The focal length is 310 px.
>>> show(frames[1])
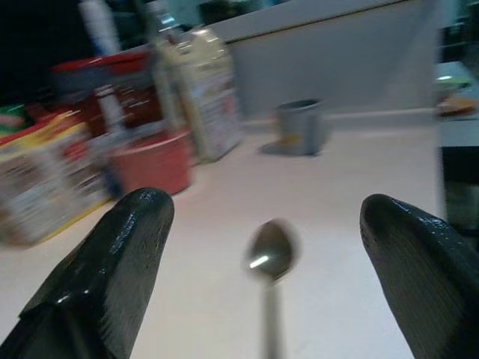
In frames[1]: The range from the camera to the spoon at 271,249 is 271 millimeters.
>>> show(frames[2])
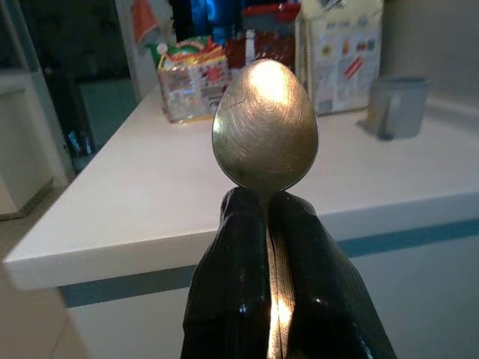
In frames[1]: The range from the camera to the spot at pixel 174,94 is 509 millimeters.
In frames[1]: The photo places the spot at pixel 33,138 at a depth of 398 millimeters.
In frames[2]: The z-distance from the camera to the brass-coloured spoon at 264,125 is 112 millimeters.
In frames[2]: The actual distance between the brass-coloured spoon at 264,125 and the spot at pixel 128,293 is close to 250 millimeters.
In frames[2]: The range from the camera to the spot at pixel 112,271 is 263 millimeters.
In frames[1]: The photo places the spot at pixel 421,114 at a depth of 495 millimeters.
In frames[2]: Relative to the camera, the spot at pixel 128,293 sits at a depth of 291 millimeters.
